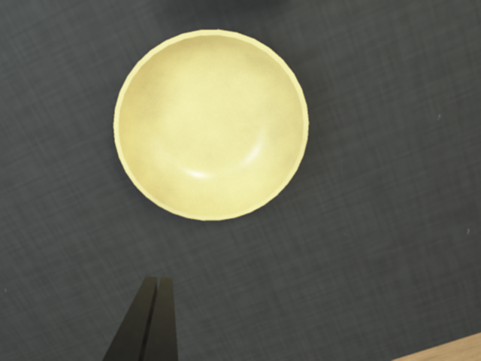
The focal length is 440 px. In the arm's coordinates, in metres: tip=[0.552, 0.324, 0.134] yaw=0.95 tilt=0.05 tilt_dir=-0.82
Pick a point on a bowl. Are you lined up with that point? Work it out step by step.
Bowl: pixel (210, 125)
Spot straight below the gripper: (188, 121)
Error right in the picture ≈ 0.016 m
Error up in the picture ≈ -0.002 m
Picture right, in the arm's axes = (cos(yaw), sin(yaw)) = (cos(0.95), sin(0.95)) = (0.582, 0.813)
Picture up, in the arm's axes = (-sin(yaw), cos(yaw)) = (-0.813, 0.582)
Move = error right · picture right + error up · picture up = 0.016 · (0.582, 0.813) + (-0.002) · (-0.813, 0.582) = (0.011, 0.012) m
Goal = tip + move = (0.552, 0.324) + (0.011, 0.012) = (0.563, 0.336) m
Length of the move = √(0.011² + 0.012²) = 0.016 m
Lined up (within 0.02 m)? 0.016 < 0.02, so yes
